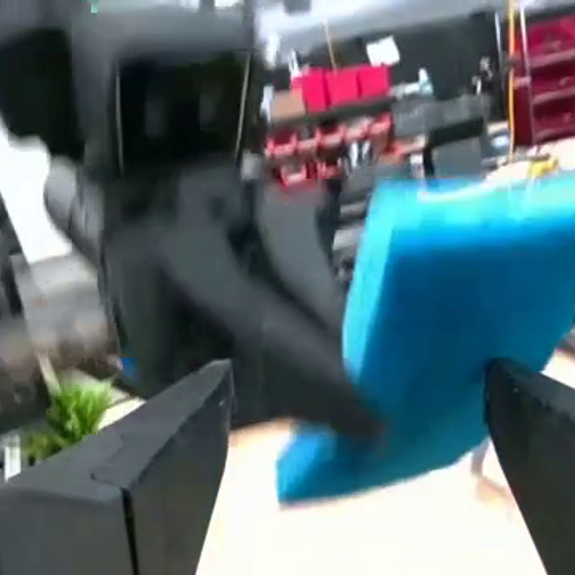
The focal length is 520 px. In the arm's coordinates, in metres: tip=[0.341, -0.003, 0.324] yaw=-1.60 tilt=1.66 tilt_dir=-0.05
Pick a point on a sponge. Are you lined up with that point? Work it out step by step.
Sponge: at (478, 304)
Going straight down, the gripper lands at: (354, 376)
Error right in the image ≈ 0.025 m
Error up in the image ≈ -0.009 m (as if seen from straight overhead; perspective puts the point's pixel above the landing spot)
Image right, in the arm's axes = (cos(yaw), sin(yaw)) = (cos(-1.60), sin(-1.60)) = (-0.029, -1.000)
Image up, in the arm's axes = (-sin(yaw), cos(yaw)) = (1.000, -0.029)
Move = error right · image right + error up · image up = 0.025 · (-0.029, -1.000) + (-0.009) · (1.000, -0.029) = (-0.010, -0.025) m
Goal = tip + move = (0.341, -0.003) + (-0.010, -0.025) = (0.331, -0.028) m
Distance to move = √((-0.010)² + (-0.025)²) = 0.027 m
Lined up (within 0.02 m)? 0.027 ≥ 0.02, so no
